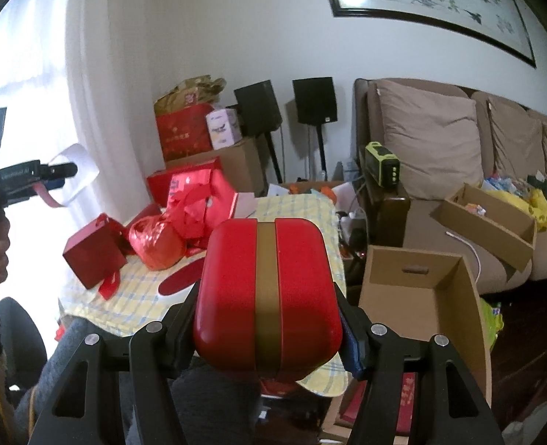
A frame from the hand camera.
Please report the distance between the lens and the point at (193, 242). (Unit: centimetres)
40.1 cm.
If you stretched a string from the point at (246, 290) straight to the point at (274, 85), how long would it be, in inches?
48.1 in.
